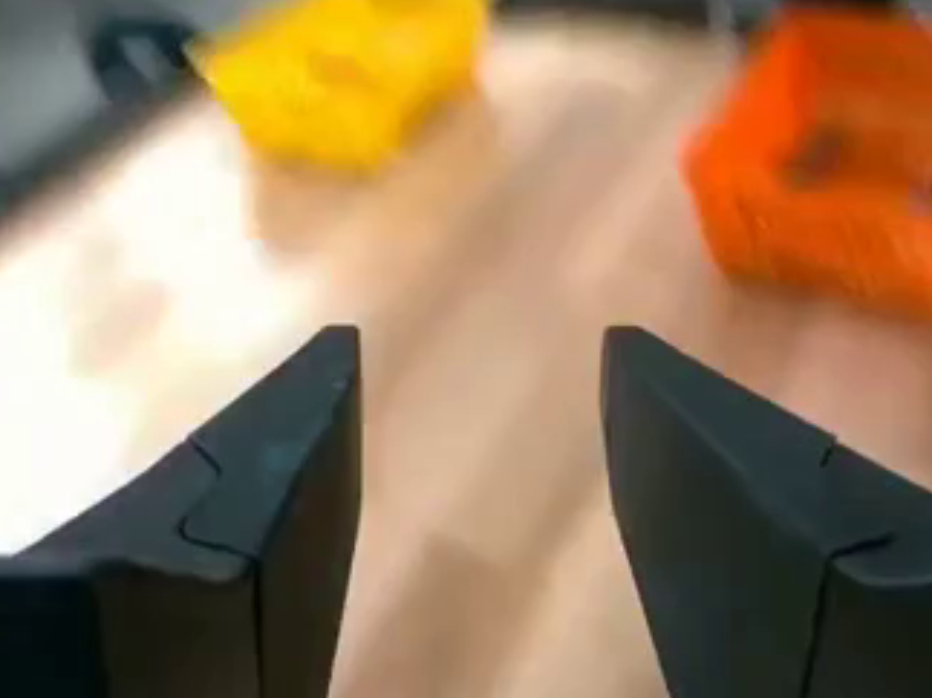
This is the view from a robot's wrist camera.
Measured from the fingertips, the orange tray seen at (x=852, y=237) is 27 cm away.
